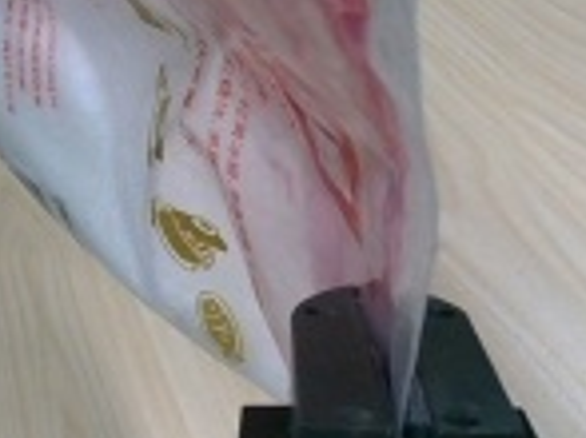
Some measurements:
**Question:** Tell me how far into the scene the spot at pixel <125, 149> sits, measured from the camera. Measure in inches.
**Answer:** 7.4 in

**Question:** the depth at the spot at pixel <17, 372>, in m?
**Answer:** 0.334 m

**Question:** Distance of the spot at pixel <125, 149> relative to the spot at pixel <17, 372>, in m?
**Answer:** 0.180 m

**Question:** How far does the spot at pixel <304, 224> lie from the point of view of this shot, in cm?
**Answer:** 14.4 cm

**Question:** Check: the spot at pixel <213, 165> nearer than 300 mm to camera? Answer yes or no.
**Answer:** yes

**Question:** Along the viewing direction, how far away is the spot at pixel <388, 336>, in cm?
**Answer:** 9.6 cm

